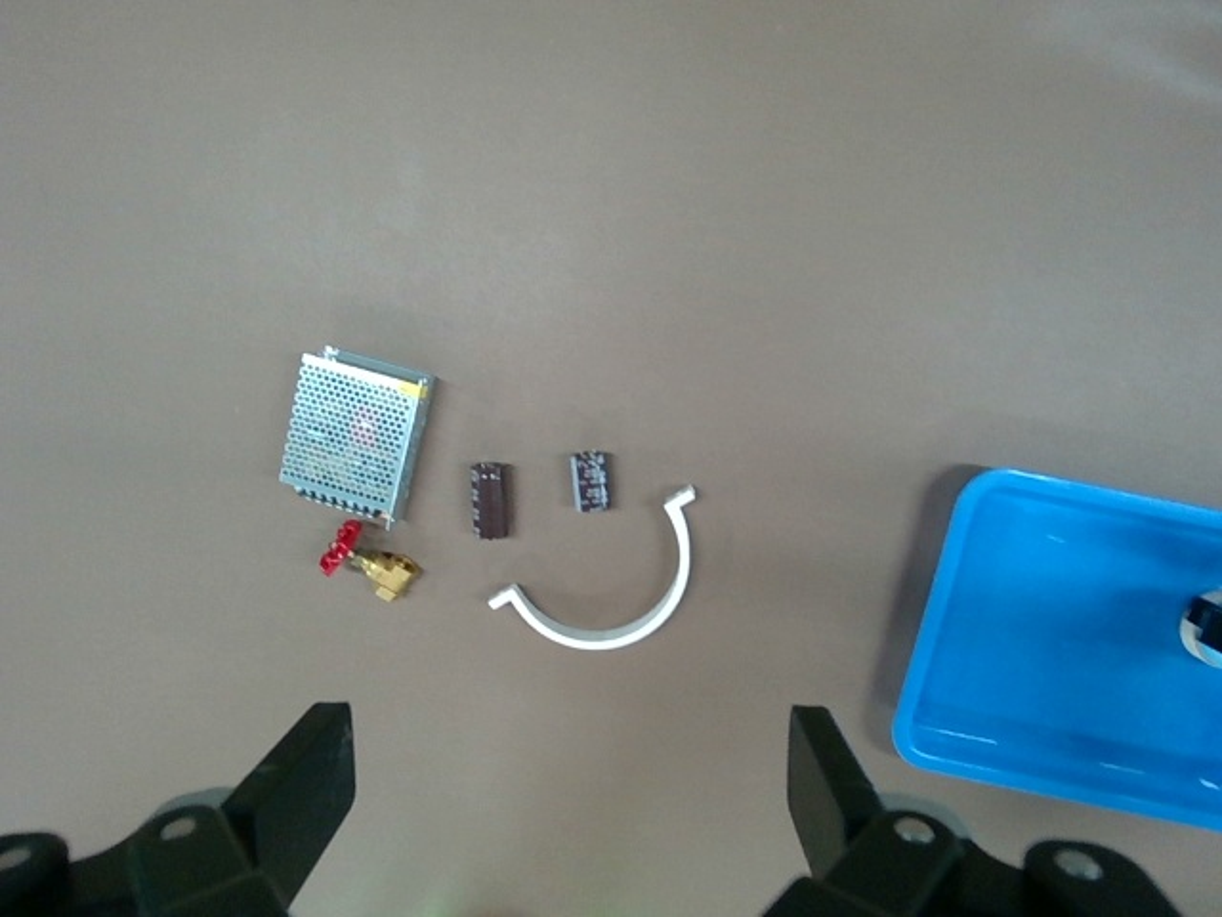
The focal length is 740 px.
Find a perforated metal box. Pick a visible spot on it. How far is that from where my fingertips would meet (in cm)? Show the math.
Where the fingertips would meet: pixel (570, 746), depth: about 16.4 cm
Perforated metal box: pixel (358, 405), depth: about 59.5 cm
Forward = object depth - fingertip depth = 59.5 - 16.4 = 43.1 cm
Right of the fingertips: about -19.8 cm
Down from the fingertips: about -11.1 cm
Total distance = sqrt(forward^2 + right^2 + down^2) = sqrt(43.1^2 + (-19.8)^2 + (-11.1)^2) = 48.7 cm
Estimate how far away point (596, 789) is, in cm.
67.9
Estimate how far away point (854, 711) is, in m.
0.652
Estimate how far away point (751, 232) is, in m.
0.591
